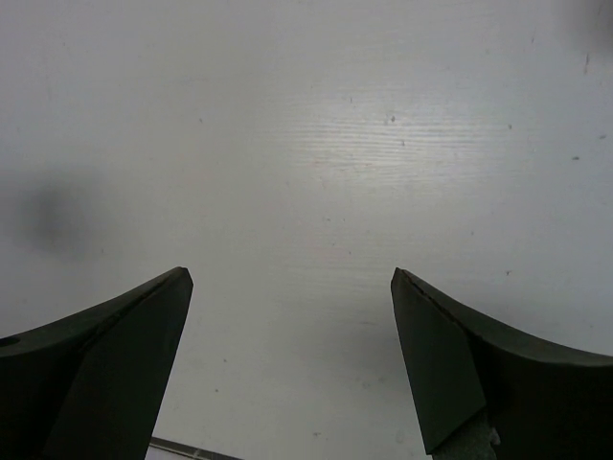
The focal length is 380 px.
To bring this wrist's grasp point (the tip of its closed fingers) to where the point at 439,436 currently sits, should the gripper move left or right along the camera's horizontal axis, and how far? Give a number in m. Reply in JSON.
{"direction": "right", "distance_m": 0.042}

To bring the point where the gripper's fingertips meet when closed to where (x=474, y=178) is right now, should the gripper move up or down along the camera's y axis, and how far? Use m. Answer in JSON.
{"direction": "up", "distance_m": 0.062}

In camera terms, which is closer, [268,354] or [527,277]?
[527,277]

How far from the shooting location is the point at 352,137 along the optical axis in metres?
0.328

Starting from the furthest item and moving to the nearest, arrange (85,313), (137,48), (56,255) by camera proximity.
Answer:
(56,255)
(137,48)
(85,313)

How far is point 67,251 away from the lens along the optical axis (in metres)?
0.438

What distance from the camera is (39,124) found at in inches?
17.37

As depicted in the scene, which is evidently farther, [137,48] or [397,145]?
[137,48]

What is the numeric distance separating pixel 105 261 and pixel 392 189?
0.324 metres

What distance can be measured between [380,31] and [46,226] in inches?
16.93

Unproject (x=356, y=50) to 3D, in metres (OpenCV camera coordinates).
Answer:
(0.043, -0.160, 0.323)

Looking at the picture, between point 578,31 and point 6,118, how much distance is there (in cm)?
60.0

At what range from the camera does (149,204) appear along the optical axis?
39.8 centimetres

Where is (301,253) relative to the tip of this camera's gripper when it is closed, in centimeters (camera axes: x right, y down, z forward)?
(0.1, 0.0, 19.9)

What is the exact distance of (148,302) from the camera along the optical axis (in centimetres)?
11.0

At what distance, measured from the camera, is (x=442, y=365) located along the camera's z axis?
9.7 cm

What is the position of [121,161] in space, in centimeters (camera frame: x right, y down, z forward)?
(-20.3, -8.1, 40.7)

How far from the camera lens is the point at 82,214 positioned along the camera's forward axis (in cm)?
42.8

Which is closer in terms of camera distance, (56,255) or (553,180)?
(553,180)

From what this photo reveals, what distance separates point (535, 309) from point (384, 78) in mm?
224

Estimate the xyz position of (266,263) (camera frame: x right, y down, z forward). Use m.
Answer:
(-0.038, 0.026, 0.360)

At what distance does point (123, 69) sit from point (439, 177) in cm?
34.6

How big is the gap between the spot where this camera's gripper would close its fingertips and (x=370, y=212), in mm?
191

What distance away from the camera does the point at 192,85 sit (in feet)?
1.229

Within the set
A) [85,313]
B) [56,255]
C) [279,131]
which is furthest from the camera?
[56,255]

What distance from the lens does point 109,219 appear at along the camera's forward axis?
41.6cm

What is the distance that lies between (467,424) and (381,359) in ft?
0.852
